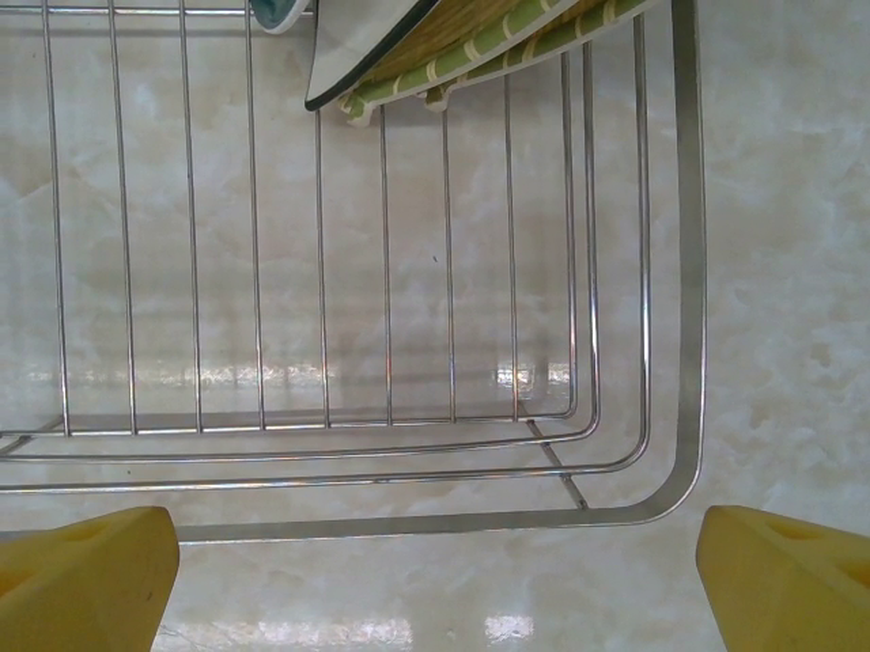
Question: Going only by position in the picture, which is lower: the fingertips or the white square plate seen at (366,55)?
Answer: the fingertips

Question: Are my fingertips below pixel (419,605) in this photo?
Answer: no

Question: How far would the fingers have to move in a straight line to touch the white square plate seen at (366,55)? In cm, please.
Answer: 17.3 cm

